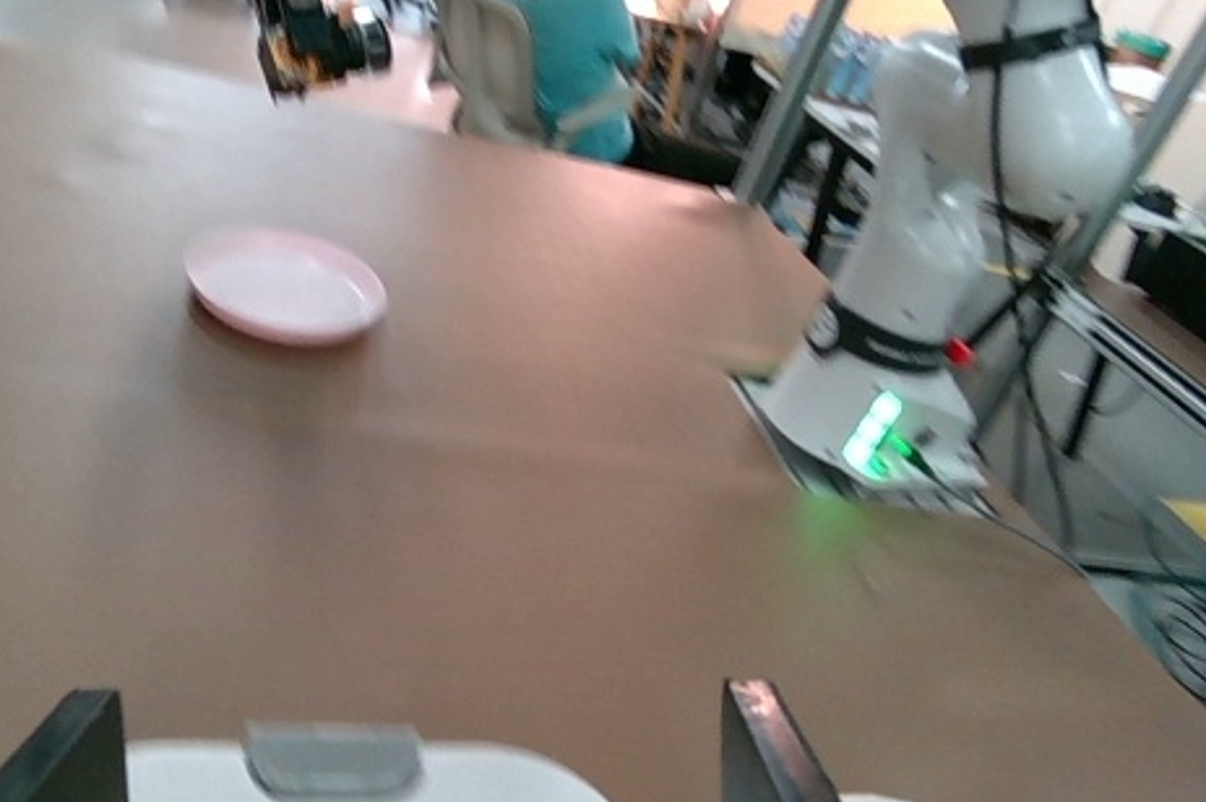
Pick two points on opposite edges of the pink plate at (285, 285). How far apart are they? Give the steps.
Real size ~ 19.2 cm
Opposite edges: (186, 270), (386, 304)
Size in the image = sqrt((386 - 186)**2 + (304 - 270)**2) = 203 px
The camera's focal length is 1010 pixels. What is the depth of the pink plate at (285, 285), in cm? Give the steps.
Depth = focal length * real size / size in the image = 1010 * 19.2 / 203 = 95.5 cm
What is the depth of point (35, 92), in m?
1.265
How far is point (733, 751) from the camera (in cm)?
14.1
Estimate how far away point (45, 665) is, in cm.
55.4
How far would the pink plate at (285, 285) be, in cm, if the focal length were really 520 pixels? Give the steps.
Depth = focal length * real size / size in the image = 520 * 19.2 / 203 = 49.2 cm
